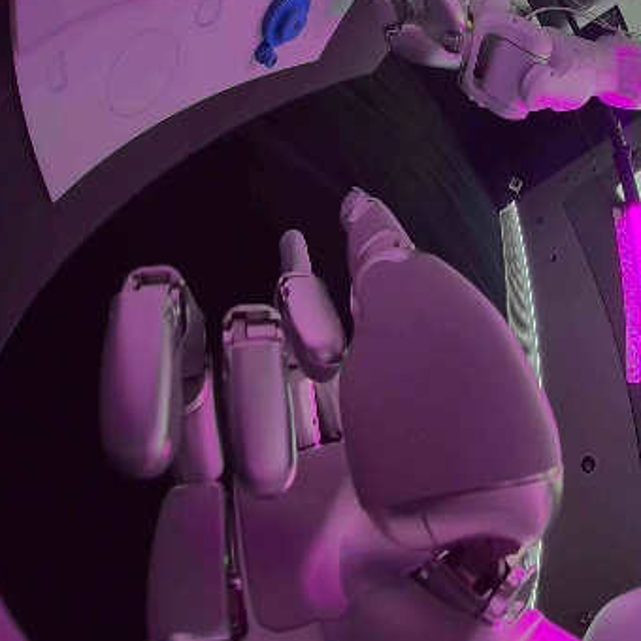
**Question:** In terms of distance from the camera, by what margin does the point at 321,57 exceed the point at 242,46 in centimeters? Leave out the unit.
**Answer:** 15

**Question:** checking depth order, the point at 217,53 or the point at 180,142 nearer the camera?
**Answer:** point at 217,53

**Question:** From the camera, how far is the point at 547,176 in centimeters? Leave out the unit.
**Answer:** 211

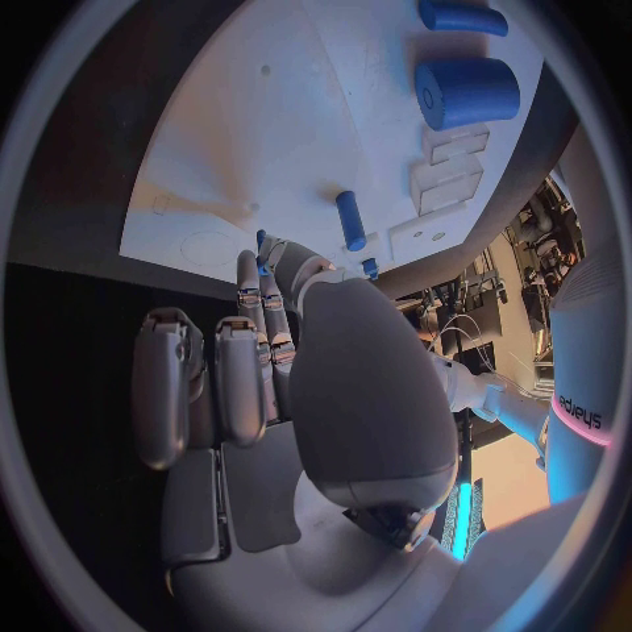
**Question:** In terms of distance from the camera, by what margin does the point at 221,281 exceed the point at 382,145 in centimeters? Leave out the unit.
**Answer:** 16

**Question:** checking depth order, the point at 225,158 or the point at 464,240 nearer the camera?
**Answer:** point at 225,158

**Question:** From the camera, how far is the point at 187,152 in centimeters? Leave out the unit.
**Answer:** 7

